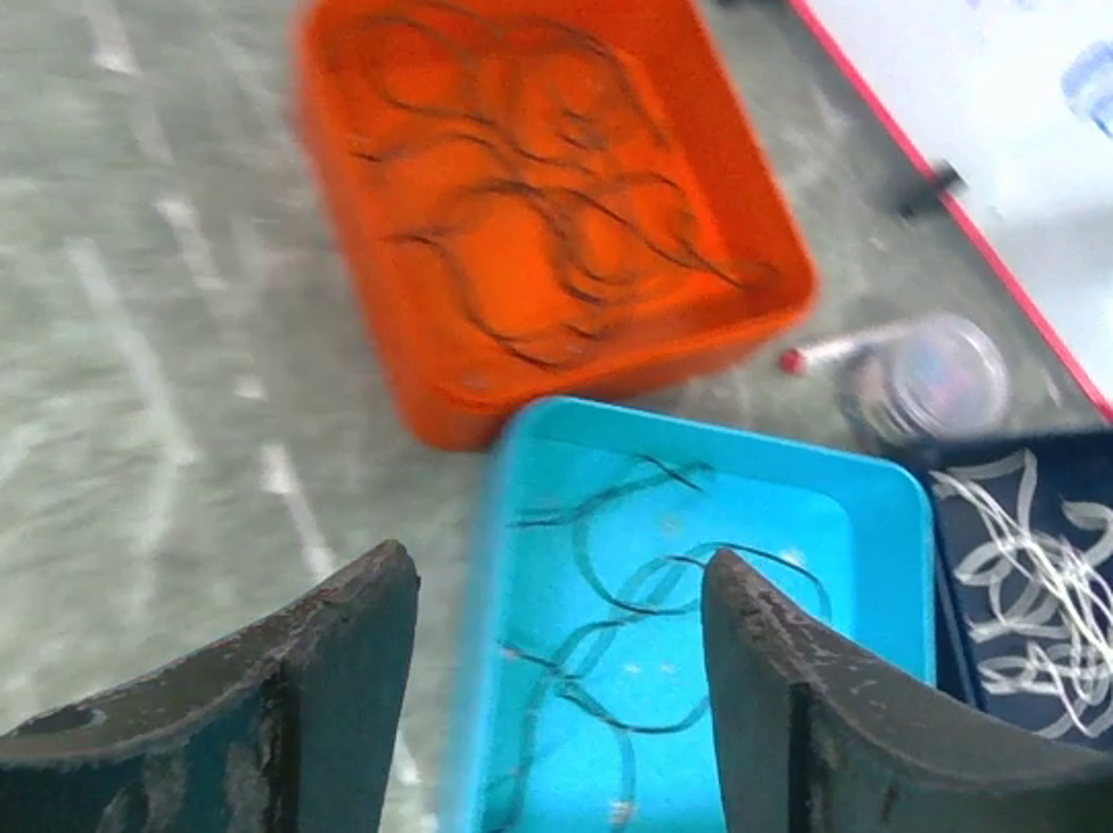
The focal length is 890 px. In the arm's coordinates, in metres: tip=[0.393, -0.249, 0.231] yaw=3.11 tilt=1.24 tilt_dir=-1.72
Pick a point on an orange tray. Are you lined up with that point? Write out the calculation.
Orange tray: at (573, 247)
Spot straight below the gripper: (394, 674)
Offset right in the image: about 0.066 m
Offset up in the image: about 0.197 m
Image right, in the arm's axes = (cos(yaw), sin(yaw)) = (cos(3.11), sin(3.11)) = (-1.000, 0.032)
Image up, in the arm's axes = (-sin(yaw), cos(yaw)) = (-0.032, -1.000)
Move = offset right * image right + offset up * image up = 0.066 * (-1.000, 0.032) + 0.197 * (-0.032, -1.000) = (-0.072, -0.195) m
Target = tip + move = (0.393, -0.249) + (-0.072, -0.195) = (0.321, -0.444) m
Distance to move = sqrt((-0.072)^2 + (-0.195)^2) = 0.208 m
Lined up (within 0.02 m)? 0.208 >= 0.02, so no
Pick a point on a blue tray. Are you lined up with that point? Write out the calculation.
Blue tray: at (623, 487)
Spot straight below the gripper: (394, 674)
Offset right in the image: about 0.092 m
Offset up in the image: about 0.084 m
Image right, in the arm's axes = (cos(yaw), sin(yaw)) = (cos(3.11), sin(3.11)) = (-1.000, 0.032)
Image up, in the arm's axes = (-sin(yaw), cos(yaw)) = (-0.032, -1.000)
Move = offset right * image right + offset up * image up = 0.092 * (-1.000, 0.032) + 0.084 * (-0.032, -1.000) = (-0.095, -0.081) m
Target = tip + move = (0.393, -0.249) + (-0.095, -0.081) = (0.298, -0.330) m
Distance to move = sqrt((-0.095)^2 + (-0.081)^2) = 0.125 m
Lined up (within 0.02 m)? 0.125 >= 0.02, so no
